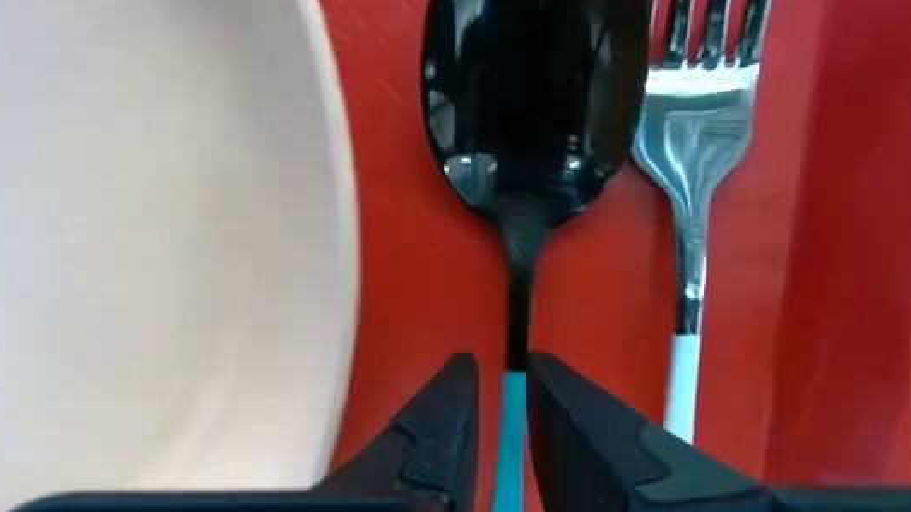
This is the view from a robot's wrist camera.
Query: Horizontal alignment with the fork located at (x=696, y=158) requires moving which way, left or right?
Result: Right!
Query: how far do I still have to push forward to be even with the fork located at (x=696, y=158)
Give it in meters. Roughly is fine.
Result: The fork located at (x=696, y=158): 0.02 m.
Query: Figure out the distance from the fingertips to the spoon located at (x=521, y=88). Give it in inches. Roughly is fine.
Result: About 2 in straight-line.
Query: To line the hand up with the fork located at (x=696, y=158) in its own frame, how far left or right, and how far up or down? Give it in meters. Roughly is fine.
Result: Move 0.04 m right and 0.04 m up.
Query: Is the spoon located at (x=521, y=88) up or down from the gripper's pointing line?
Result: The gripper should go up.
